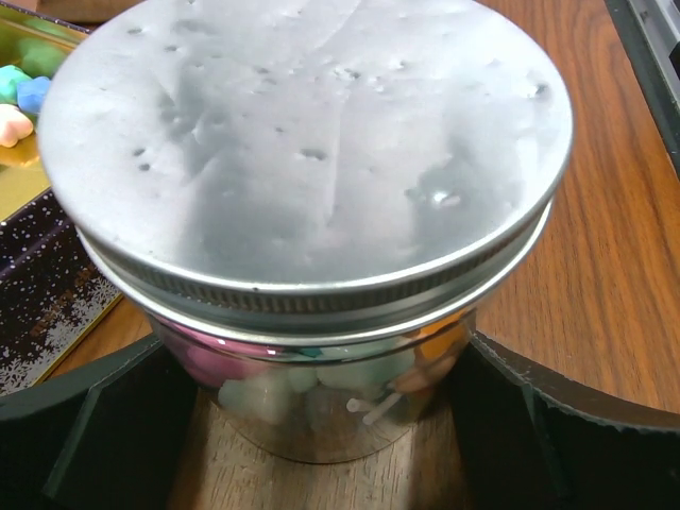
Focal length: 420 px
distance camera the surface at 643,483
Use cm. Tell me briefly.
Looks like 5.4 cm.
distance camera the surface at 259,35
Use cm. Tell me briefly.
Looks like 7.6 cm.
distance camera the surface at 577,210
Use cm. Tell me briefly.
Looks like 19.3 cm.
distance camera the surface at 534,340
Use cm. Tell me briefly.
Looks like 15.4 cm.
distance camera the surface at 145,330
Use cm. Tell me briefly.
Looks like 15.3 cm.
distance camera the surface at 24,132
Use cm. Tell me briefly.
Looks like 20.3 cm.
